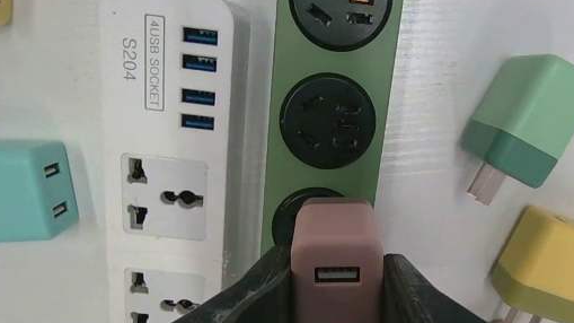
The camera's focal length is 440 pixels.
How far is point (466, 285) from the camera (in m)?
0.226
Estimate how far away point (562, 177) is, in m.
0.210
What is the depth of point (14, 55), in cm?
18.5
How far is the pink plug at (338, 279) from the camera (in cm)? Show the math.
Actual span ≈ 2.5 cm
Opposite edges: (293, 279), (381, 279)
Span in the image = 381 - 293 = 88 px
Distance from the camera = focal length * actual span / span in the image = 440 * 2.5 / 88 = 12.5 cm
